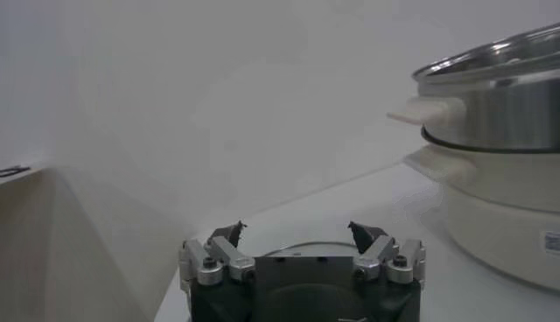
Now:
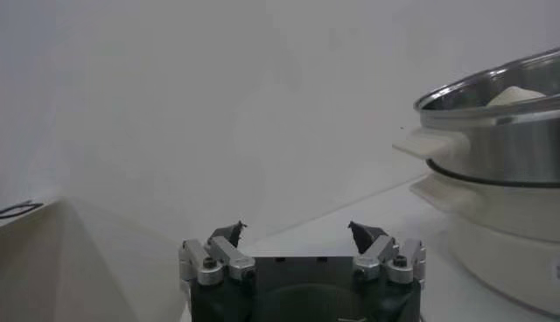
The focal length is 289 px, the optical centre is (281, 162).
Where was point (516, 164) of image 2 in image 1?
[513, 130]
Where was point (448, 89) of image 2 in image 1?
[449, 62]
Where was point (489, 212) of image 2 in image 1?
[482, 182]
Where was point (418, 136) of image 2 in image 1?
[414, 103]
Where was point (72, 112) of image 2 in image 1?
[62, 78]
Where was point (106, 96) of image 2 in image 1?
[97, 63]
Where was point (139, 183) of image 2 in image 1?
[131, 154]
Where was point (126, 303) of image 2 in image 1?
[118, 274]
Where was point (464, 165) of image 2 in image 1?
[459, 133]
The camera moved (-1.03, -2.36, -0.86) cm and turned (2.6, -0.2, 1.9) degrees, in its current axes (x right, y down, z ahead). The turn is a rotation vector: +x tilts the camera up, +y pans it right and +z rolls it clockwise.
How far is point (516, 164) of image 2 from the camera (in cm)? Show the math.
Same point in image 1: (513, 130)
Lens distortion: small
With the camera's turn undone = (513, 130) rotated by (-2.6, 0.2, -1.9) degrees = (513, 135)
Parallax in y = 135 - 164 = -29 px
Pixels from centre = 135 - 162 = -27 px
Depth = (focal length × move down - pixels from centre × move ahead) / parallax = (289 × (-2.36) - (-27) × (-0.86)) / (-29) = (-682.04 - 23.22) / (-29) = -705.26 / (-29) = 24.3 cm
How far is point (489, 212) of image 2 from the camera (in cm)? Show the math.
Same point in image 1: (482, 182)
Lens distortion: small
With the camera's turn undone = (482, 182) rotated by (-2.6, 0.2, -1.9) degrees = (485, 189)
Parallax in y = 189 - 212 = -23 px
Pixels from centre = 189 - 162 = 27 px
Depth = (focal length × move down - pixels from centre × move ahead) / parallax = (289 × (-2.36) - 27 × (-0.86)) / (-23) = (-682.04 - (-23.22)) / (-23) = -658.82 / (-23) = 28.6 cm
